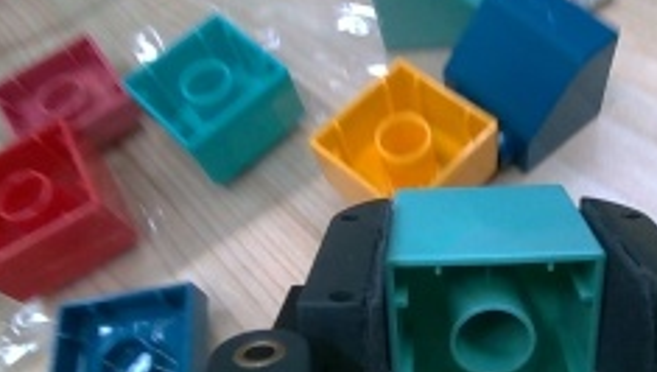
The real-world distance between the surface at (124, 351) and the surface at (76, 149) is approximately 5.0 centimeters.
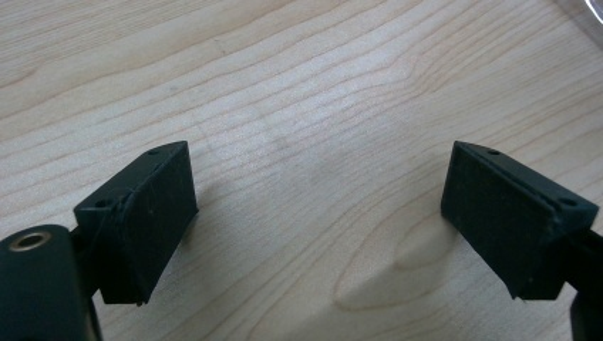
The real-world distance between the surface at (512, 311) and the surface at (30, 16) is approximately 20.9 centimeters.
